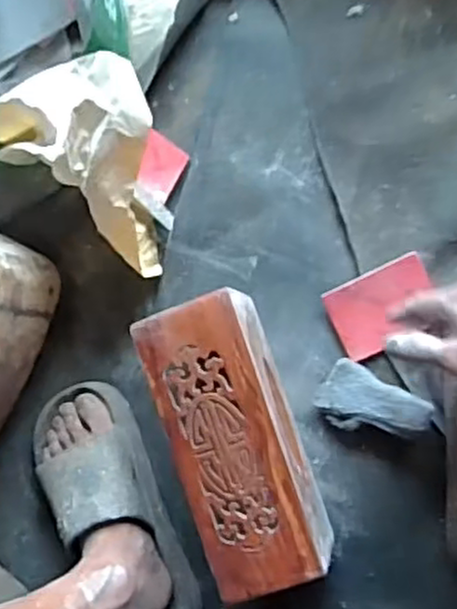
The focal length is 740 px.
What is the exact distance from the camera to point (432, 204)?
28.22 inches

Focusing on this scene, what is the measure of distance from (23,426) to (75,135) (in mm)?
323

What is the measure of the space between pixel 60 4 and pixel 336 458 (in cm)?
51.4

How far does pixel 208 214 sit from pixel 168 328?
172 mm

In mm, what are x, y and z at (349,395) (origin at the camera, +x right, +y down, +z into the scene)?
(117, 90, 704)

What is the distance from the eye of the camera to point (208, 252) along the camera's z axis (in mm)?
761

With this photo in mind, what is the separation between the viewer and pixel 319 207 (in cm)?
74.2

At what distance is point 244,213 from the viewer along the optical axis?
76.0cm

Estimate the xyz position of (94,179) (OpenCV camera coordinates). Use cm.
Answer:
(-11.1, -10.2, 63.5)

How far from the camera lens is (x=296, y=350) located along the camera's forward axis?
0.734 metres

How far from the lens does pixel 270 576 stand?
60.9cm

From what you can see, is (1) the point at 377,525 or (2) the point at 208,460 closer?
(2) the point at 208,460

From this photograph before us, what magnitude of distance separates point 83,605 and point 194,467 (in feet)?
0.489

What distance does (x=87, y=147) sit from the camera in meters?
0.625

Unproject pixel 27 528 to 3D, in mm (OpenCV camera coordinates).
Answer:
(-214, 241, 776)

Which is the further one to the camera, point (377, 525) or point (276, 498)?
point (377, 525)

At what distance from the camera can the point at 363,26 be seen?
75.4cm

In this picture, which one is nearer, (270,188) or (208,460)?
(208,460)

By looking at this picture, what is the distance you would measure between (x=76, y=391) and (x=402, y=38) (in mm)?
479

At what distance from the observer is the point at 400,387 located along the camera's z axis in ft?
2.293

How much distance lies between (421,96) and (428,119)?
2.5 centimetres
